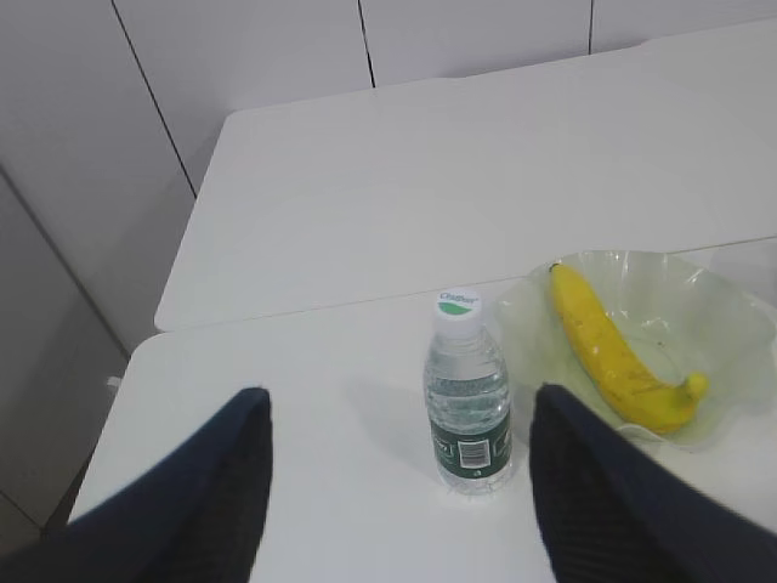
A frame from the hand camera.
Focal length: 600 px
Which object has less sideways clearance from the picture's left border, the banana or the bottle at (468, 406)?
The bottle.
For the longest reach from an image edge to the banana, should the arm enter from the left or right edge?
Left.
